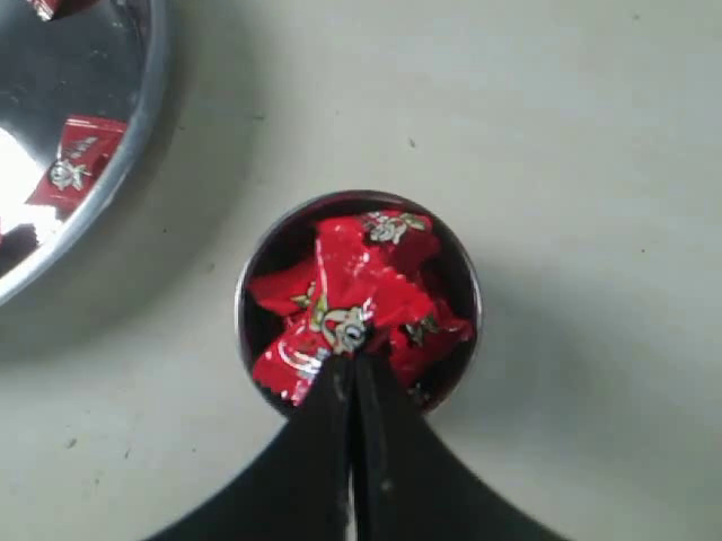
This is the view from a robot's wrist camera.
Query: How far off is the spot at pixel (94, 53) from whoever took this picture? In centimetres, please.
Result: About 24.6 centimetres.
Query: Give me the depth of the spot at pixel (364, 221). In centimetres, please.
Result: About 14.7 centimetres.
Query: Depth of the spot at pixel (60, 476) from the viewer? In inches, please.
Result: About 8.3 inches.
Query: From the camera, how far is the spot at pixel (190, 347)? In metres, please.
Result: About 0.222 metres.
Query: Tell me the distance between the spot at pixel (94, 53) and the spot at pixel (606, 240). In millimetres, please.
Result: About 235 millimetres.
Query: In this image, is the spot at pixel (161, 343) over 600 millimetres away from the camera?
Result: Nope.
